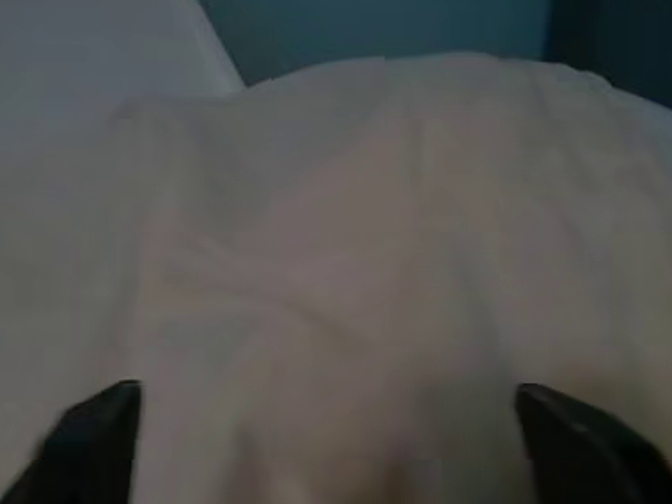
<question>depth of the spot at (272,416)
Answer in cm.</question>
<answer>16.1 centimetres</answer>
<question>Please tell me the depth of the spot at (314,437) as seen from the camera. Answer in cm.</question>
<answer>15.3 centimetres</answer>
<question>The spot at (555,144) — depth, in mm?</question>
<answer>190 millimetres</answer>
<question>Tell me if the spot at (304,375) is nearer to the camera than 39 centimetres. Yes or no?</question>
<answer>Yes</answer>
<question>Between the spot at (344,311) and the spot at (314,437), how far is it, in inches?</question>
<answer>1.3 inches</answer>
